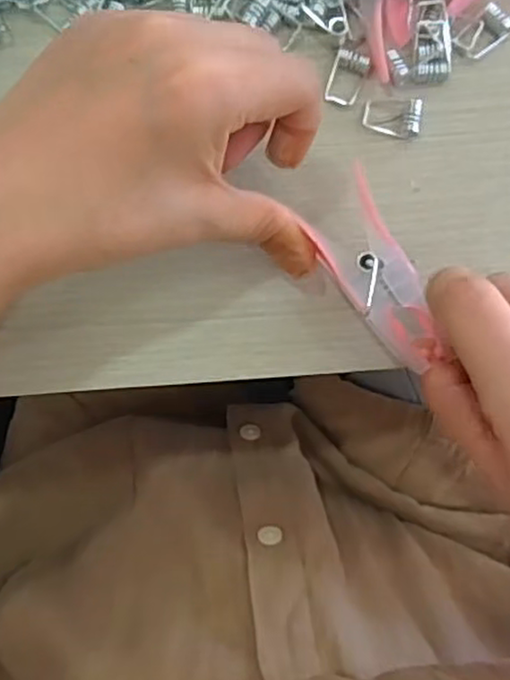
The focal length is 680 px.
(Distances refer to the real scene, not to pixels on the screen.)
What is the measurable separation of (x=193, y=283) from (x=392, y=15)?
137mm

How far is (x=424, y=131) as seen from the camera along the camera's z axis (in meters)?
0.272

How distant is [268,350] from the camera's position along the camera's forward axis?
263mm

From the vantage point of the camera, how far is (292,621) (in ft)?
0.922

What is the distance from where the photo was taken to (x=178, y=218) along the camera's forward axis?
21.5 cm

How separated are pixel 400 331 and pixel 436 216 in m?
0.057

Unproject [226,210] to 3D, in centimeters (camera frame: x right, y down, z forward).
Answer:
(-1.0, -4.3, 22.5)

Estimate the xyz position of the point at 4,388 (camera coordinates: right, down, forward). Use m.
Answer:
(-0.098, 0.019, 0.268)

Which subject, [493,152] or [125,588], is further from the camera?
[125,588]

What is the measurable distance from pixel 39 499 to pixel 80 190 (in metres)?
0.266

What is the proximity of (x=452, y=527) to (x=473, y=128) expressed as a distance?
18.6 cm

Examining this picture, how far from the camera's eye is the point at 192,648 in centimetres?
28.4

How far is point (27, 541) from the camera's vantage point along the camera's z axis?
15.92 inches

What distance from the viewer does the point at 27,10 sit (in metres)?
0.277

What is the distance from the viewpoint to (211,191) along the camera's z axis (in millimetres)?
218

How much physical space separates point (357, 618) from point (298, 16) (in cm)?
24.8

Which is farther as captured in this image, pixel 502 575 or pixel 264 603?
pixel 502 575

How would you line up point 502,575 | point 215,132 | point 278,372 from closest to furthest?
point 215,132
point 278,372
point 502,575

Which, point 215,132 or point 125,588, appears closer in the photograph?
point 215,132

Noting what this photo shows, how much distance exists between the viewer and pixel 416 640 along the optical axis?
0.283m

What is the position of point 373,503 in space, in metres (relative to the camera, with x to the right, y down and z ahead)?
(0.060, 0.083, 0.353)

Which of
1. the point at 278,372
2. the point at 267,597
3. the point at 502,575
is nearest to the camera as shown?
the point at 278,372

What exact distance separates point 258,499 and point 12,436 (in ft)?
0.675
